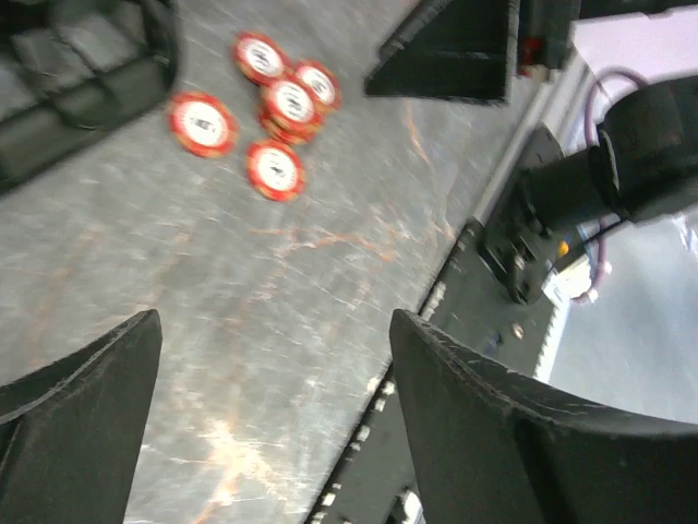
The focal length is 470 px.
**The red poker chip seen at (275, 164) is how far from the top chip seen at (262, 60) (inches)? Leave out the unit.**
2.8

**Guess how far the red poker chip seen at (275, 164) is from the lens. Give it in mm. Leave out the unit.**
281

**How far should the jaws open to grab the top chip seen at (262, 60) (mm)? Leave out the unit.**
36

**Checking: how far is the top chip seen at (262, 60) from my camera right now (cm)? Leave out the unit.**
29.6

